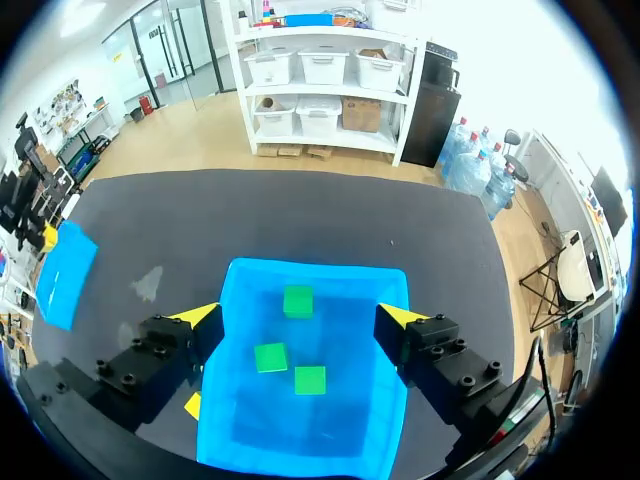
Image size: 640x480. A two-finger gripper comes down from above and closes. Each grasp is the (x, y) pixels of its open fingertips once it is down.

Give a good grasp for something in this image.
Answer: [[261, 382], [287, 331]]

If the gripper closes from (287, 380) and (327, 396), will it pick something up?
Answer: Yes

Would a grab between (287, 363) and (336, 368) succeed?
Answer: No

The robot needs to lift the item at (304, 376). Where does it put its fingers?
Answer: [[306, 346], [314, 409]]

